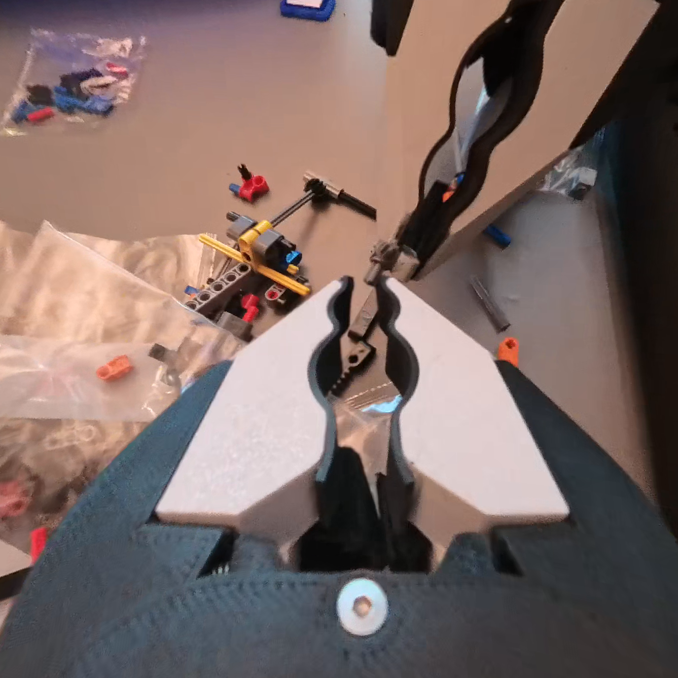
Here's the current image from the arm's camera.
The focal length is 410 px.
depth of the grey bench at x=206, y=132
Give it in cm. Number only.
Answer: 26.4
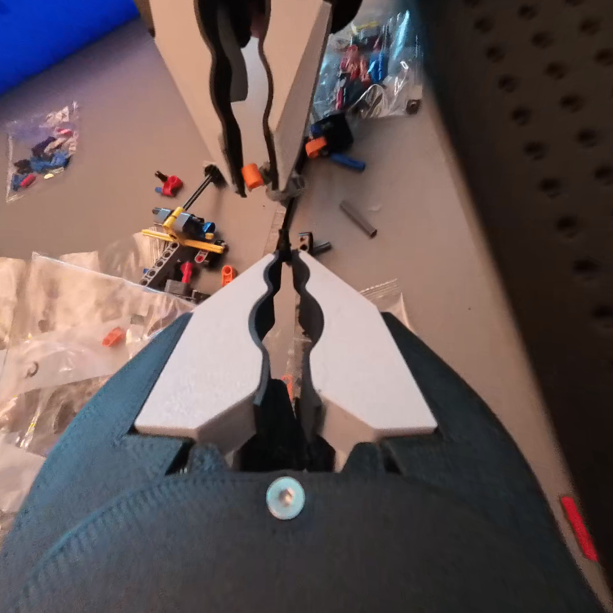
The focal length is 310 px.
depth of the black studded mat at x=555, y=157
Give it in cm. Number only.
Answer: 15.7
